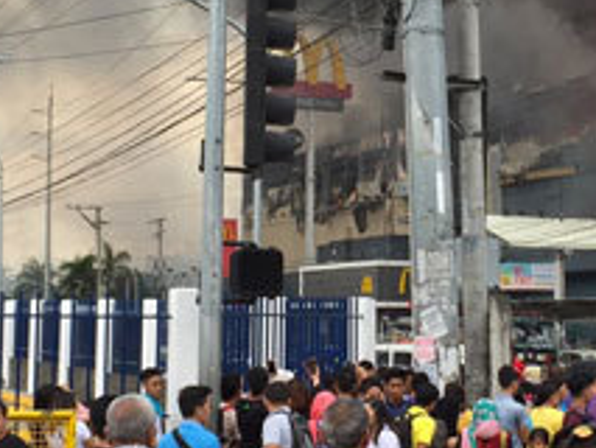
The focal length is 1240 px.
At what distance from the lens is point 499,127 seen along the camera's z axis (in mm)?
63169

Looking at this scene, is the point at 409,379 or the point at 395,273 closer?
the point at 409,379

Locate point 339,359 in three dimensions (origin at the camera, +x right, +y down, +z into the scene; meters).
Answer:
(0.55, 1.75, 15.99)

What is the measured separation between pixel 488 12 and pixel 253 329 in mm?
34431

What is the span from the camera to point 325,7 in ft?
103

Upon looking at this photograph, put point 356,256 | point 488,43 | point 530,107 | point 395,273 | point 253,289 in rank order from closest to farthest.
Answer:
1. point 253,289
2. point 395,273
3. point 488,43
4. point 530,107
5. point 356,256

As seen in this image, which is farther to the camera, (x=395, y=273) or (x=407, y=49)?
(x=395, y=273)

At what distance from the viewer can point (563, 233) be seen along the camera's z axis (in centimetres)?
5403

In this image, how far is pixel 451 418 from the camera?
401 inches

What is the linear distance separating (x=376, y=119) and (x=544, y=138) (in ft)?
54.2

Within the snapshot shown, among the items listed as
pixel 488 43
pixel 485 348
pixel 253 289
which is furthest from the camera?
pixel 488 43

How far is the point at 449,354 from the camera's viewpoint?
1206cm

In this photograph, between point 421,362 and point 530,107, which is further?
point 530,107

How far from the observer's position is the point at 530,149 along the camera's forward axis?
212ft

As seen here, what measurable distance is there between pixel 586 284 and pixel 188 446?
176ft

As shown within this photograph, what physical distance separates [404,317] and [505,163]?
2693 cm

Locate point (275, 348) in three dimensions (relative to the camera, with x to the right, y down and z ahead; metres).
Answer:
(-0.27, 1.58, 15.77)

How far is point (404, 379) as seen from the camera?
1076cm

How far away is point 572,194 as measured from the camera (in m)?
61.7

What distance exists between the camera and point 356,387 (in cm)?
1050

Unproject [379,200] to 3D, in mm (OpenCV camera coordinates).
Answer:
(5173, -1506, 78076)

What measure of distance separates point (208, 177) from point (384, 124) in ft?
220

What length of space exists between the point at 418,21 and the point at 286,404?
15.9ft
